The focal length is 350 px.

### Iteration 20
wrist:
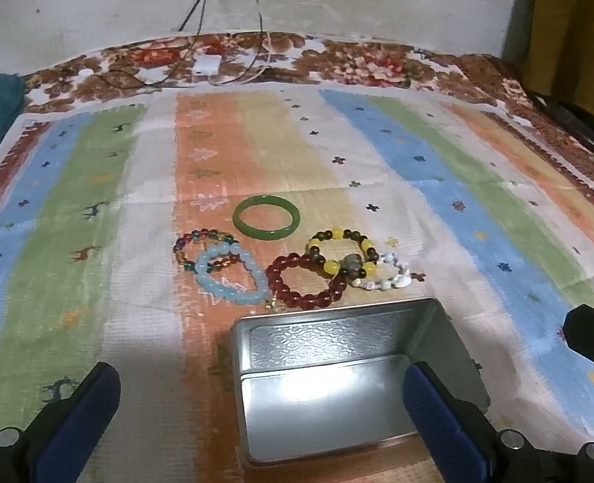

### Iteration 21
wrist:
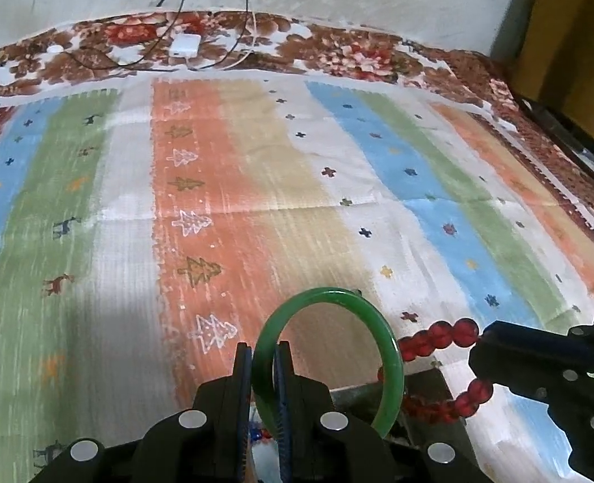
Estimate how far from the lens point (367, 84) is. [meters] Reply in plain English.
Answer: It's about 0.804 m away.
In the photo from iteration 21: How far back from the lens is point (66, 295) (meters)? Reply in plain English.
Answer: Point (66, 295) sits about 0.265 m away.
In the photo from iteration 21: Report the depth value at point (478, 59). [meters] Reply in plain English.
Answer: That's 1.032 m.
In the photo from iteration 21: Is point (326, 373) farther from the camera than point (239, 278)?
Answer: No.
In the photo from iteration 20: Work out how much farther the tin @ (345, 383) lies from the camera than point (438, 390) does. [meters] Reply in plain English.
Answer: It's 0.155 m deeper.
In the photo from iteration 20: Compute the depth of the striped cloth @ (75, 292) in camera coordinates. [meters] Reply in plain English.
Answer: It's roughly 0.278 m from the lens.
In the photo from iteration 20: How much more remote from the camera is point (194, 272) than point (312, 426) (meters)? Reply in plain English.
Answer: Something like 0.100 m.
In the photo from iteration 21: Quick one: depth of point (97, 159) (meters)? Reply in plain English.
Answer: Approximately 0.408 m.
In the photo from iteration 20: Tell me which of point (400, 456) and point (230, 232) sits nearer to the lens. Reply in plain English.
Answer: Pretty sure it's point (400, 456).
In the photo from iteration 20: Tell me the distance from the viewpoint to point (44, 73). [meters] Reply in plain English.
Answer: I'd say 0.753 m.
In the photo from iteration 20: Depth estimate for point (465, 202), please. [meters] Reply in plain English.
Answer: Somewhere near 0.466 m.
